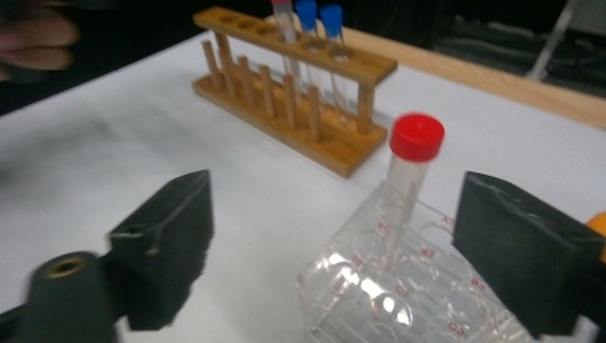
Operator: From where the camera stands, is point x=392, y=49 or point x=125, y=167 closer?
Robot: point x=125, y=167
Operator: If I'm looking through this camera, how far away is point x=149, y=189? [inches]
Robot: 11.3
Operator: Does point x=318, y=222 sit beyond the 6 inches mark from the camera?
Robot: yes
Operator: For this image, is the camera closer to point x=322, y=133 or not, when compared with point x=580, y=86?
Robot: yes
Operator: depth from camera for point x=153, y=137
[inches]
Robot: 13.4
Operator: Q: distance between point x=125, y=167 and point x=153, y=137? [inches]
Robot: 1.9
Operator: Give an estimate of the distance between point x=318, y=222 and point x=580, y=86. [inches]
Robot: 70.0
Operator: How far from point x=149, y=189 is point x=322, y=133? [inches]
Robot: 6.7
